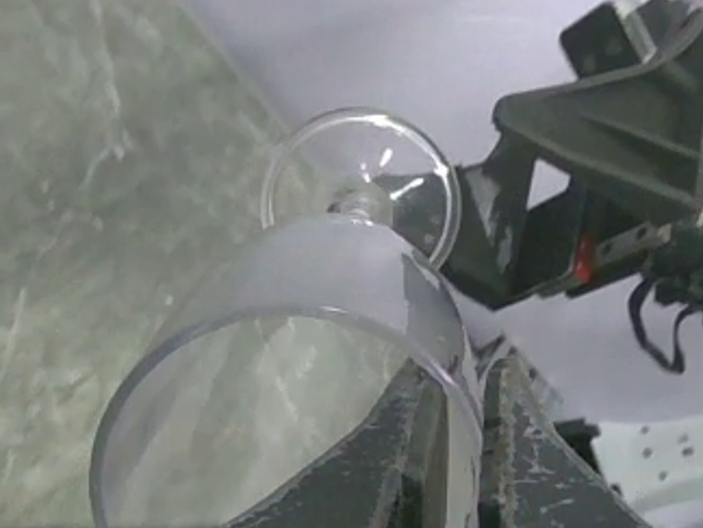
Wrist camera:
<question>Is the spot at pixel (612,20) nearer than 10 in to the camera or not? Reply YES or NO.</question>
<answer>NO</answer>
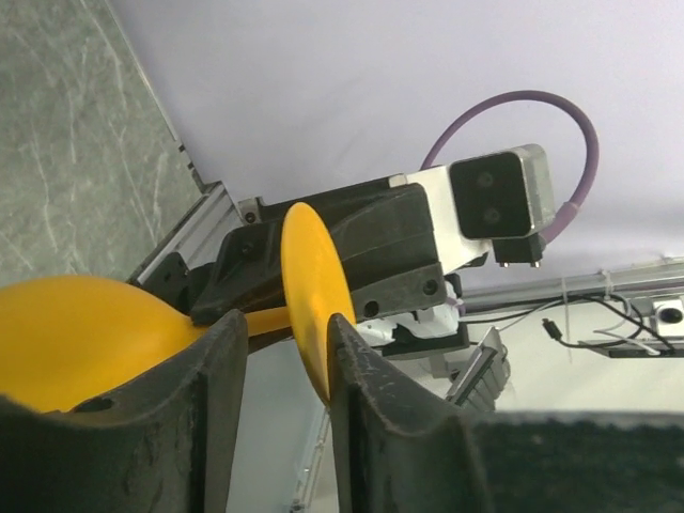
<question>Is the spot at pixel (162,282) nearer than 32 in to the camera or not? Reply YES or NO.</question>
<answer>YES</answer>
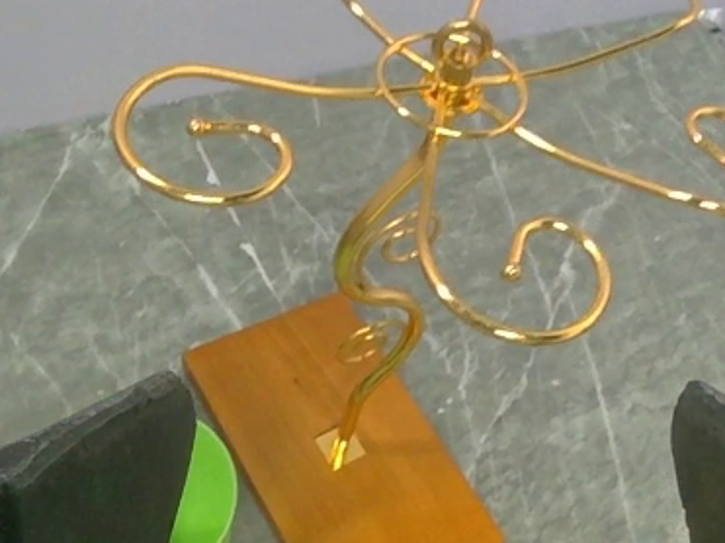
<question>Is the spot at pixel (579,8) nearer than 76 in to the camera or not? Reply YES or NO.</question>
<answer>YES</answer>
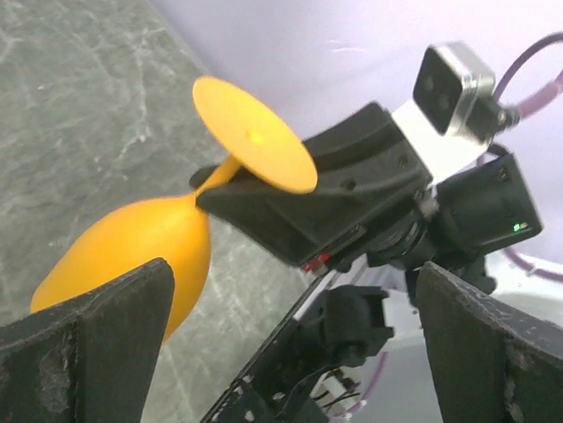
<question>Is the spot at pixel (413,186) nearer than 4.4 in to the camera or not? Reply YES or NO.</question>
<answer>NO</answer>
